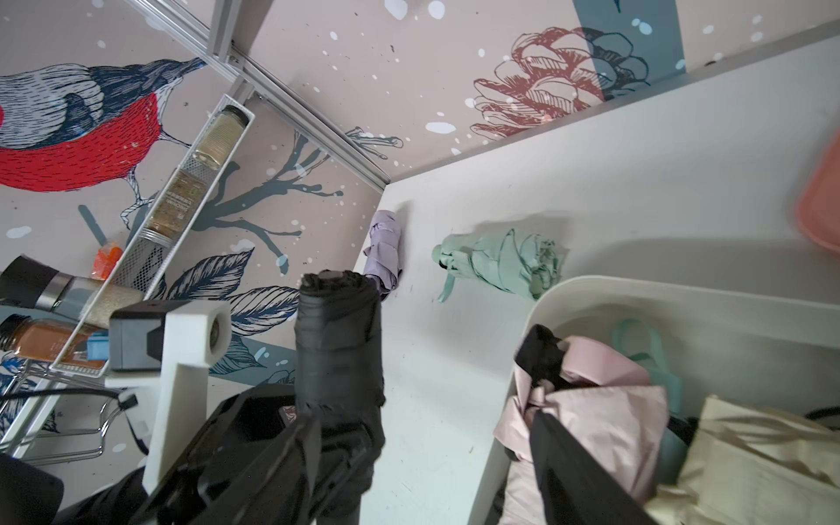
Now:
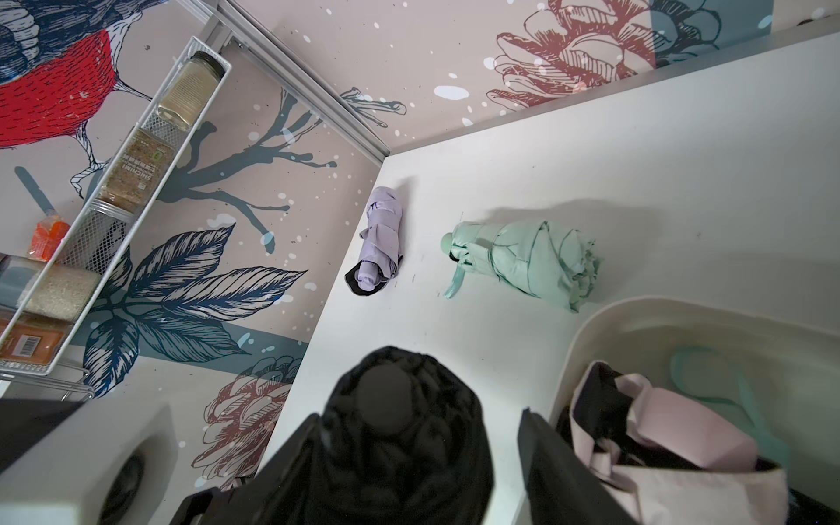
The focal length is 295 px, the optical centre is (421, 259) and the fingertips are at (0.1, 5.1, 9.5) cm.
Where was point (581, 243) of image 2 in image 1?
[537, 243]
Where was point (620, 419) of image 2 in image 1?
[558, 368]
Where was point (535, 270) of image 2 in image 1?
[503, 267]
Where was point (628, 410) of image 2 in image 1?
[562, 360]
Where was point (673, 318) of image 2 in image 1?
[607, 295]
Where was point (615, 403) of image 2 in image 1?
[556, 358]
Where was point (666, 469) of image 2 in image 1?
[577, 388]
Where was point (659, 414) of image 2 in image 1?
[576, 354]
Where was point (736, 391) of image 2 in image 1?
[649, 345]
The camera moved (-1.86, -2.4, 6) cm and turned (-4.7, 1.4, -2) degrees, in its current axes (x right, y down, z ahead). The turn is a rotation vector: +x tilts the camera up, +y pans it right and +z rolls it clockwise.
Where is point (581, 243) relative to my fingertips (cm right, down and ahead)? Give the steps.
Match in image 1: (537, 243)
Lens distortion: small
With the camera's turn undone = (537, 243) rotated by (4.7, -1.4, 2) degrees = (530, 223)
Disparity in x = 530 - 581 = -51 px
Pixels from centre = 530 - 421 = 109 px
Depth = (focal length * move right - pixels from centre * move ahead) / disparity = (295 * (-1.86) - 109 * 6) / (-51) = (-548.7 - 654) / (-51) = -1202.7 / (-51) = 23.6 cm
Right of the camera = (x - centre x) * depth / focal length = (581 - 421) * 23.6 / 295 = 12.8 cm
Down from the camera = (y - centre y) * depth / focal length = (243 - 259) * 23.6 / 295 = -1.3 cm
Offset = (right, down, depth) - fingertips = (12.8, -1.3, 23.6) - (0.1, 5.1, 9.5) = (12.7, -6.4, 14.1) cm
Between the fingers? no
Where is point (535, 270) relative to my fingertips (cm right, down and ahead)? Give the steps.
Match in image 1: (503, 267)
Lens distortion: small
With the camera's turn undone = (503, 267) rotated by (4.7, -1.4, 2) degrees = (495, 246)
Disparity in x = 495 - 535 = -40 px
Pixels from centre = 495 - 421 = 74 px
Depth = (focal length * move right - pixels from centre * move ahead) / disparity = (295 * (-1.86) - 74 * 6) / (-40) = (-548.7 - 444) / (-40) = -992.7 / (-40) = 24.8 cm
Right of the camera = (x - centre x) * depth / focal length = (535 - 421) * 24.8 / 295 = 9.6 cm
Down from the camera = (y - centre y) * depth / focal length = (270 - 259) * 24.8 / 295 = 0.9 cm
Offset = (right, down, depth) - fingertips = (9.6, 0.9, 24.8) - (0.1, 5.1, 9.5) = (9.5, -4.2, 15.3) cm
Between the fingers? no
